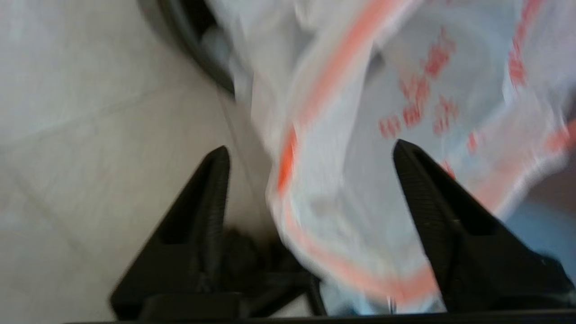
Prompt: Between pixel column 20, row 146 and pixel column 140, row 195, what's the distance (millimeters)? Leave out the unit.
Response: 163

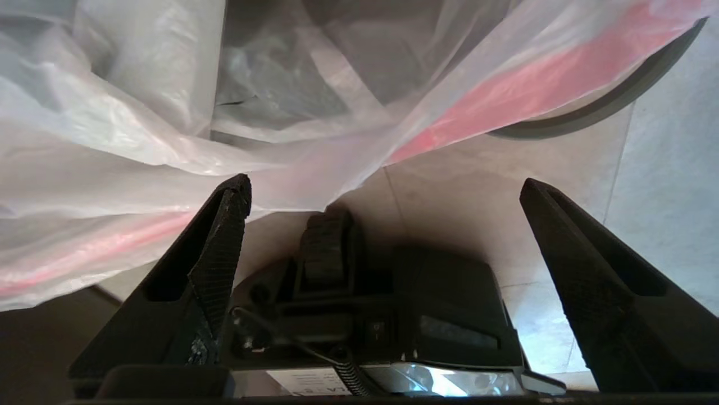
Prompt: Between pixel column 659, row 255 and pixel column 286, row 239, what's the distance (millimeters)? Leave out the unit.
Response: 619

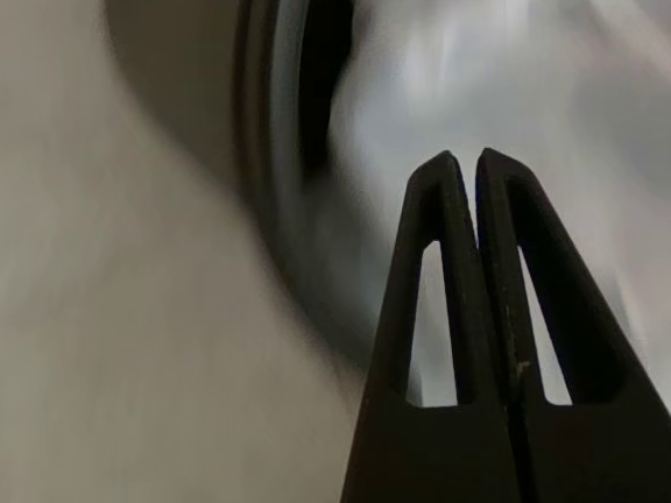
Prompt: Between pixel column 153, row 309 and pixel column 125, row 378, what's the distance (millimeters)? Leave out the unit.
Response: 47

